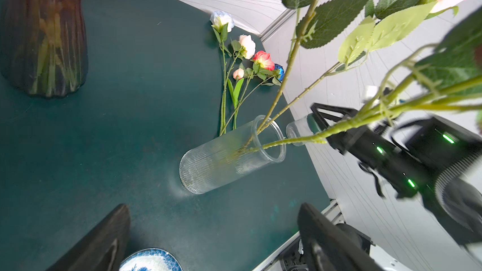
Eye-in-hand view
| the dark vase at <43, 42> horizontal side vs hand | left |
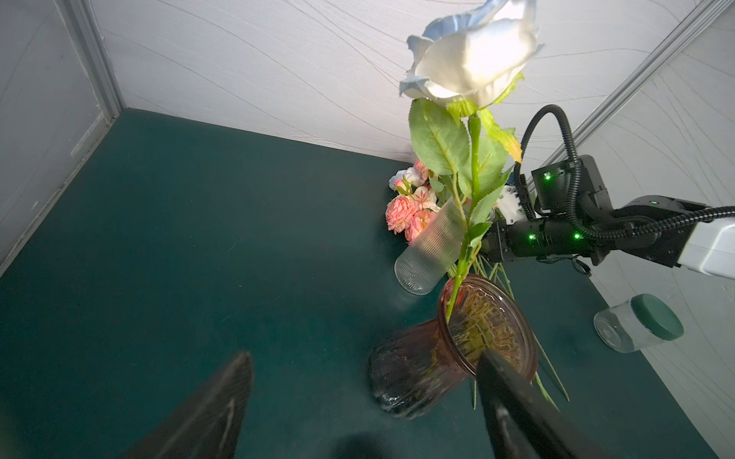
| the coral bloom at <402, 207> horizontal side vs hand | right |
